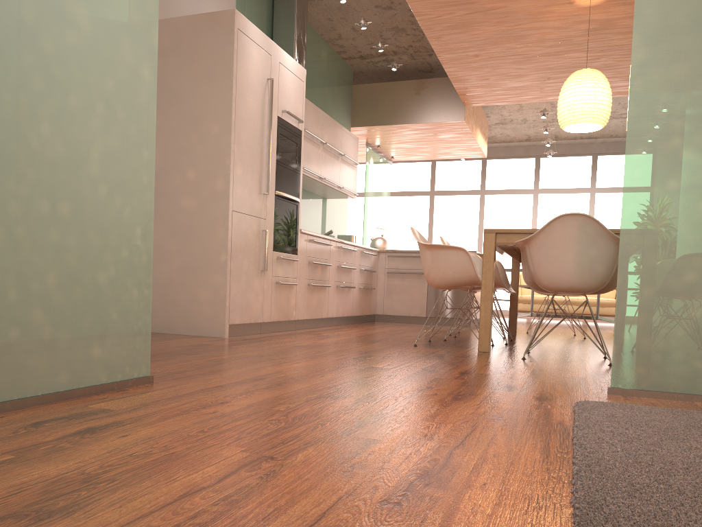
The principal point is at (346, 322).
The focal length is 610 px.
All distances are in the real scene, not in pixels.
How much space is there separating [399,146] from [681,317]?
751cm

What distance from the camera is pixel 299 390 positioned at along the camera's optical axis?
2.18 meters

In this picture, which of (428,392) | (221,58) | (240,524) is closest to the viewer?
(240,524)

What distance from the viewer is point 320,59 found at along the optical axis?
7261 millimetres

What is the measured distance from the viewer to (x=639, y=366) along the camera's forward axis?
2.37 metres

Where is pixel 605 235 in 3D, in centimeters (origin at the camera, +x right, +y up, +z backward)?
(148, 49, -345)

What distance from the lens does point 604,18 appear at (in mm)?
5192

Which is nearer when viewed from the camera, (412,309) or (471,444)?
(471,444)

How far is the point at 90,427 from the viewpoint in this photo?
4.96 ft

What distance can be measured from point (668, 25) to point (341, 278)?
4.32 meters

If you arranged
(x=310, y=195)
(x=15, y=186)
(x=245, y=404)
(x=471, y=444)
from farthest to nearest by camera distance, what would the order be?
1. (x=310, y=195)
2. (x=245, y=404)
3. (x=15, y=186)
4. (x=471, y=444)

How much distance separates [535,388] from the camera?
2486mm

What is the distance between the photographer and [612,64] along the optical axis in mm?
6189

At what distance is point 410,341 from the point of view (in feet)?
15.3

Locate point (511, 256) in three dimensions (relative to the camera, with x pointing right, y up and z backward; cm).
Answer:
(137, 55, -503)

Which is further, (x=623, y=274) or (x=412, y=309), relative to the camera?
(x=412, y=309)

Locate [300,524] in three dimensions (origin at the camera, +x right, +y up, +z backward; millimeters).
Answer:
(-72, -314, -940)

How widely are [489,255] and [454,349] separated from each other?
0.67 m

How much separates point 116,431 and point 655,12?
241 centimetres

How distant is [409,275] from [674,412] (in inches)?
218

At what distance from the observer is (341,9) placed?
21.5ft

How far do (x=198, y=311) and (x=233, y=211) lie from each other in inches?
29.9

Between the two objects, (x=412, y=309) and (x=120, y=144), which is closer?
(x=120, y=144)
